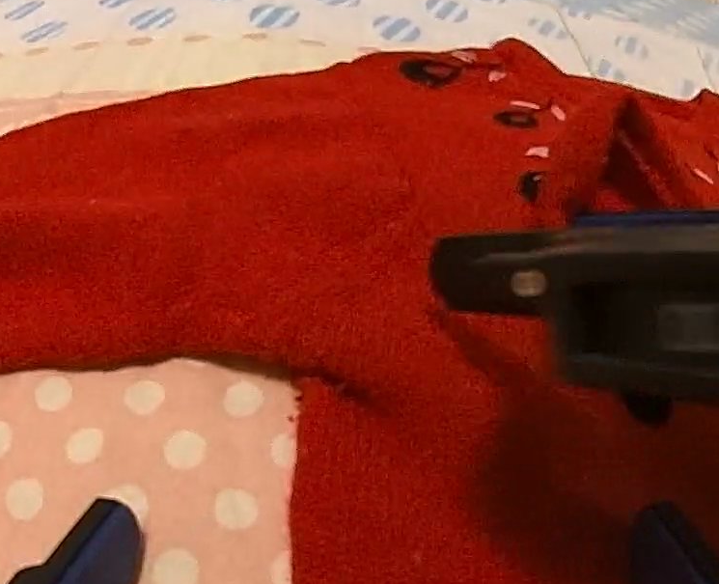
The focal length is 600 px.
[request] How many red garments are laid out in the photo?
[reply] One
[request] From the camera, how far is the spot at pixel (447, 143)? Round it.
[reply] roughly 23 centimeters
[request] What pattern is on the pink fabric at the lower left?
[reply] Pale polka dots
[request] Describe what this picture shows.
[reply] A red knitted sweater with dark and pink decorations near its neckline lies on patterned fabric, with dark gripper parts in the foreground.
